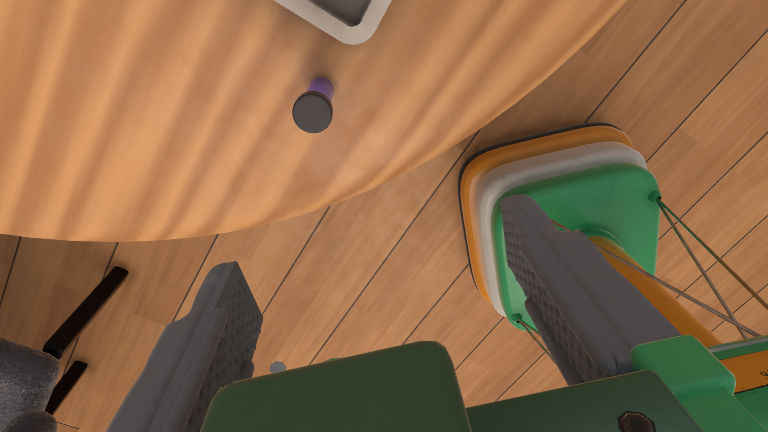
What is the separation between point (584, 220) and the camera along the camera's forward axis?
974mm

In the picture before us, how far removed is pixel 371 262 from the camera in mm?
1348

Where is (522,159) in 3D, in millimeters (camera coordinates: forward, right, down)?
(1051, 340, -139)

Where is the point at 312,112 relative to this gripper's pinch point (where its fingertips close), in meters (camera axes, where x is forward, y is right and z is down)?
(0.143, -0.047, -0.089)

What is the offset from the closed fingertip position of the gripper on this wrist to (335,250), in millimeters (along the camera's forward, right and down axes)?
(1164, -147, 90)

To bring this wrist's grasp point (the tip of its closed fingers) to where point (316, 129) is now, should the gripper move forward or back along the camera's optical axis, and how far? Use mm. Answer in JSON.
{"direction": "forward", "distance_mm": 149}

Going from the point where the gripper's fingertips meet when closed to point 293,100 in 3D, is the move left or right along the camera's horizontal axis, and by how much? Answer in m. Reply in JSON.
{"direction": "left", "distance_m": 0.078}

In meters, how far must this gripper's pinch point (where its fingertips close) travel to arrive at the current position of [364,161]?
0.27

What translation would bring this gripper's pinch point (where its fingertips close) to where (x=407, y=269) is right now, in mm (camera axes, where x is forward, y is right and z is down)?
(1211, 78, 154)

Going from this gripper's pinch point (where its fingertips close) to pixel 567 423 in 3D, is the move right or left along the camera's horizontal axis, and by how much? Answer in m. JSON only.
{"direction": "right", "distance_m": 0.030}

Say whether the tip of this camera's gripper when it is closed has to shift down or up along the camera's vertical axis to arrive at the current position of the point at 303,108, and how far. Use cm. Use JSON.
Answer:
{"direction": "up", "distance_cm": 9.2}

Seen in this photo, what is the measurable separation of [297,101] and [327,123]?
0.03 metres

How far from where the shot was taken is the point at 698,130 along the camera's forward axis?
3.969 ft

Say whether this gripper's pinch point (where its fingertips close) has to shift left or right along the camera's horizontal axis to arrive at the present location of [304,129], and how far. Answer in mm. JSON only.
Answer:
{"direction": "left", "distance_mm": 54}

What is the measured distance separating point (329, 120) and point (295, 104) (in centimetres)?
2.6

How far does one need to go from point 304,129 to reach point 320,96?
0.03 meters

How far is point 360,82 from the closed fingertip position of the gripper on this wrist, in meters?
0.26

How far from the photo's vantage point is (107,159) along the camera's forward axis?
399mm

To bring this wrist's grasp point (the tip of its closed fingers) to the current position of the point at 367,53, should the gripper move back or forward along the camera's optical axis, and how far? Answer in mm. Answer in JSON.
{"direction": "forward", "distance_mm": 212}

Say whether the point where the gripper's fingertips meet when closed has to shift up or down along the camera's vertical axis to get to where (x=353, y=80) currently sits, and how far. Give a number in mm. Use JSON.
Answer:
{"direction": "up", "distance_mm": 137}
